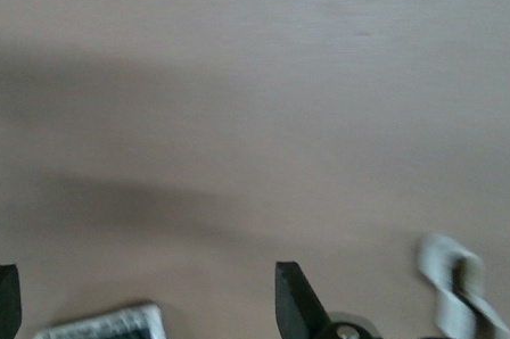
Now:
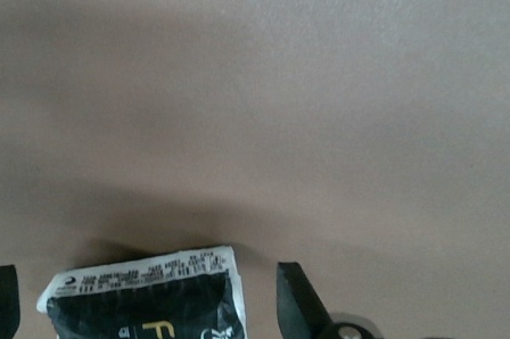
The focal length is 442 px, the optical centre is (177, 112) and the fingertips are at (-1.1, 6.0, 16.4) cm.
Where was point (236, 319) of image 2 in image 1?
out of view
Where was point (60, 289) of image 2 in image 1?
out of view
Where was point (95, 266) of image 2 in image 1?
[64, 324]
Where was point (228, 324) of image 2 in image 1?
out of view
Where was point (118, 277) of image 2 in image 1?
[79, 330]
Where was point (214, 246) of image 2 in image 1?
[144, 304]
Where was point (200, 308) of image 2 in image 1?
out of view
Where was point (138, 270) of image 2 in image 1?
[92, 326]
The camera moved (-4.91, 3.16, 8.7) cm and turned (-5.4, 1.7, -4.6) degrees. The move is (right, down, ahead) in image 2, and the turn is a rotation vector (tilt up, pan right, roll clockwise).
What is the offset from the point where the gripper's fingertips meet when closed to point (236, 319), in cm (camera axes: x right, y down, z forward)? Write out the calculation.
Same point in image 1: out of view, so can't triangulate
Depth ~ 15.3 cm
Right of the camera = (x - centre x) * depth / focal length = (236 - 177) * 15.3 / 442 = 2.0 cm
Down from the camera = (y - centre y) * depth / focal length = (319 - 112) * 15.3 / 442 = 7.2 cm
From the fingertips = (right, down, depth) - fingertips = (2.0, 7.2, 15.3) - (-1.1, 6.0, 16.4) = (3.1, 1.2, -1.1) cm
Between the fingers? maybe
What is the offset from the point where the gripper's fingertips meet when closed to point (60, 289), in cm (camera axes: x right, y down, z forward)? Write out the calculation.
Same point in image 1: out of view, so can't triangulate
Depth ~ 16.6 cm
Right of the camera = (x - centre x) * depth / focal length = (60 - 177) * 16.6 / 442 = -4.4 cm
Down from the camera = (y - centre y) * depth / focal length = (289 - 112) * 16.6 / 442 = 6.6 cm
From the fingertips = (right, down, depth) - fingertips = (-4.4, 6.6, 16.6) - (-1.1, 6.0, 16.4) = (-3.3, 0.6, 0.2) cm
Between the fingers? maybe
